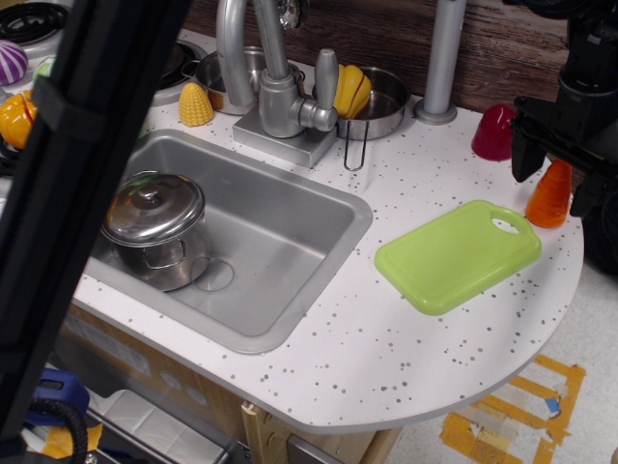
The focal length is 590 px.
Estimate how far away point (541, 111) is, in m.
0.45
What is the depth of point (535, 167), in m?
0.49
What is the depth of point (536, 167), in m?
0.49
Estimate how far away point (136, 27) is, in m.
0.15
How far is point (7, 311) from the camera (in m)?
0.17
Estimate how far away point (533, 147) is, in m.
0.47
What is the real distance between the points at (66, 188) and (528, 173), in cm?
41.9
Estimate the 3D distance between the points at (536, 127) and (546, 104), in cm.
1.8
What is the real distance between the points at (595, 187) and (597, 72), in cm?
8.4
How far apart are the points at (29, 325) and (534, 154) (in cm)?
41.3
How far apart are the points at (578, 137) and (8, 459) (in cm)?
39.4
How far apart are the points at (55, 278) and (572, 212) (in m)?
0.40
